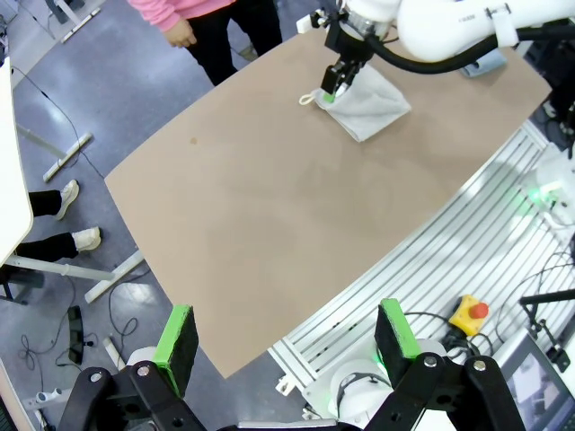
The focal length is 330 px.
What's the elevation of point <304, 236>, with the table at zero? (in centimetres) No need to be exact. Its height is 0cm.
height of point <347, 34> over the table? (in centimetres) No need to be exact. It's 26cm up.
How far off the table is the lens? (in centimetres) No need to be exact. The camera is at 67cm.
